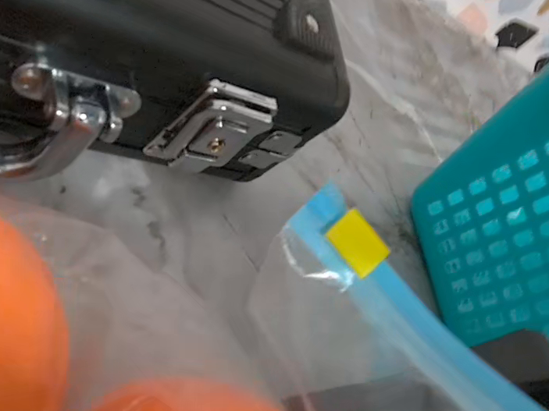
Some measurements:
Q: Camera distance of point (39,156) in cm? Just the number.
A: 13.7
Q: Let me know the depth of point (91,80). In cm, please. Just the number.
A: 13.3
Q: Point (204,196) vs point (20,93): is the first one farther from the camera? Return a boolean.
A: true
